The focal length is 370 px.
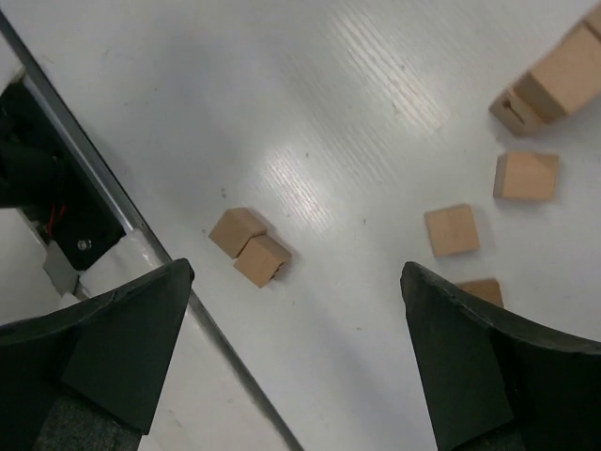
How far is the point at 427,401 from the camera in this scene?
0.12 metres

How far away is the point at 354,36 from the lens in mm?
287

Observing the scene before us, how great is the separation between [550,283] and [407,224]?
10.9cm

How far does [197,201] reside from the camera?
13.33 inches

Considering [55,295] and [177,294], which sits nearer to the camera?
[177,294]

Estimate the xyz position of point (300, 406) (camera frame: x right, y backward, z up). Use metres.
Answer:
(-0.006, -0.326, -0.162)

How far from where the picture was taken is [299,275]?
1.037ft

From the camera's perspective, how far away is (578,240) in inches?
10.01

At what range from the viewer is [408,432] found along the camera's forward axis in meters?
0.30

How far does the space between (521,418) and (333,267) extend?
0.24 meters

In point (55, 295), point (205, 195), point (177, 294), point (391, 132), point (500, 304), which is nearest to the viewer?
point (177, 294)

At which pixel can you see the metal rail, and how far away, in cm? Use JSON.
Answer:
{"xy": [113, 197], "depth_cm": 36.2}

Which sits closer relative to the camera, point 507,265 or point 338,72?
point 507,265

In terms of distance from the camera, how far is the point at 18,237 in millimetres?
414

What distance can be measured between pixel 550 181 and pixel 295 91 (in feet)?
0.65

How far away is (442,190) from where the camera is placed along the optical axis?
277 mm

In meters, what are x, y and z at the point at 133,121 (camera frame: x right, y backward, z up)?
(-0.167, -0.351, 0.098)

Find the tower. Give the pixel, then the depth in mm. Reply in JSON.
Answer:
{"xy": [554, 80], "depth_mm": 176}
